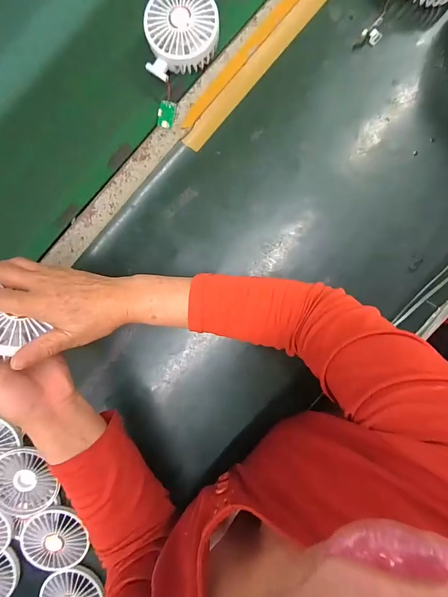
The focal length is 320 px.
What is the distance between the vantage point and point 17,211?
480mm

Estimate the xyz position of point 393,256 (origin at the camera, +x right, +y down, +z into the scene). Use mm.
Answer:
(216, -53, 408)

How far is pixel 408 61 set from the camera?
39.4 centimetres

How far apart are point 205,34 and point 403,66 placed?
24.5cm

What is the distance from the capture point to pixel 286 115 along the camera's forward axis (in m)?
0.410

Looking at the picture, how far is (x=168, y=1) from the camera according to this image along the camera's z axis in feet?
1.255

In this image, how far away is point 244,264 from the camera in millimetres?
426

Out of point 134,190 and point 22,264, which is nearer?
point 22,264

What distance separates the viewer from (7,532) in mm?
431

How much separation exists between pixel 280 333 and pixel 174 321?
11.5cm

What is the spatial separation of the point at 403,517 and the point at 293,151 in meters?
0.392

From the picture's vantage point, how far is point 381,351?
10.28 inches

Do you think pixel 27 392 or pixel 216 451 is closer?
pixel 27 392

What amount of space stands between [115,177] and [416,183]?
1.270ft

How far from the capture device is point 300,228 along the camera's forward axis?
16.74 inches

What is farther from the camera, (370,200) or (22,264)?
(370,200)

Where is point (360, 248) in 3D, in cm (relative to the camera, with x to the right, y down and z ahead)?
(17.7, -6.5, 41.7)

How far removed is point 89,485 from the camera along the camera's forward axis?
0.338 m

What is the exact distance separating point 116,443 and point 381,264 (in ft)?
1.268

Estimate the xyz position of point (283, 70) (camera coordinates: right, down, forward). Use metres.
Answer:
(0.075, -0.287, 0.404)

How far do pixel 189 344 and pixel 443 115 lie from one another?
17.09 inches
